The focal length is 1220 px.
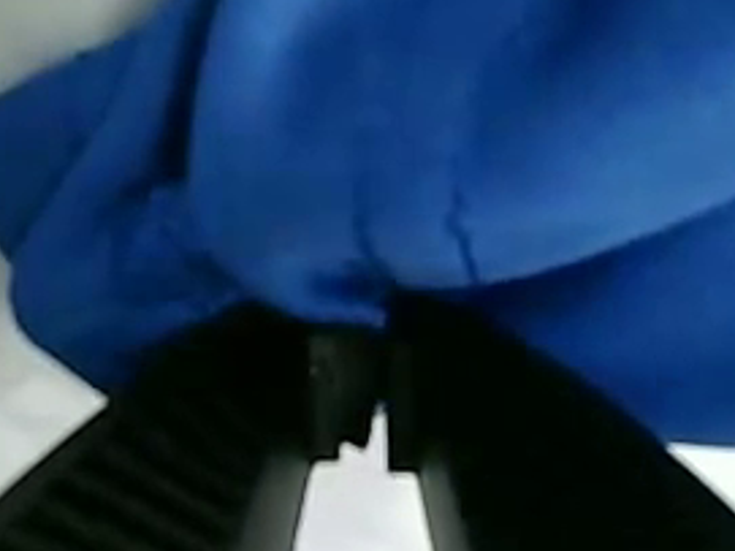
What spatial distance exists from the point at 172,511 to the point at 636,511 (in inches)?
1.39

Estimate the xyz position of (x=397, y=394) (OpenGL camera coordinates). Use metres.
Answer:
(0.003, -0.011, -0.121)

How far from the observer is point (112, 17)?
0.393 feet

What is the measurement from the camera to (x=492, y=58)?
0.12 m

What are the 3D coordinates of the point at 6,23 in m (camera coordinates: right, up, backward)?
(-0.035, 0.025, -0.120)

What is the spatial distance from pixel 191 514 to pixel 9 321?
0.187 ft

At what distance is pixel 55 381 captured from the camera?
0.501 ft

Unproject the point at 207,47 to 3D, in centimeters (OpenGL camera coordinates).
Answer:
(-1.5, 2.2, -11.6)

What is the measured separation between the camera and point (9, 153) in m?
0.13

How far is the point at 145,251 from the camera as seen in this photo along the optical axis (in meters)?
0.13

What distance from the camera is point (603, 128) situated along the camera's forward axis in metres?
0.11

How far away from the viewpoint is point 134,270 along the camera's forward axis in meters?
0.13

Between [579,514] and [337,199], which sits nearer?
[579,514]

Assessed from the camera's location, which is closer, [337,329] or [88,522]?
[88,522]

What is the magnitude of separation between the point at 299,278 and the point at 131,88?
0.03m

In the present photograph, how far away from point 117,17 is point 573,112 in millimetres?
46

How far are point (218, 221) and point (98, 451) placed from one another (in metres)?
0.03

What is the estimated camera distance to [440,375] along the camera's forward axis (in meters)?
0.11

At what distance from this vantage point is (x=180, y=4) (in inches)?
4.56

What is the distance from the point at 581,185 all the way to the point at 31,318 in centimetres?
6.1
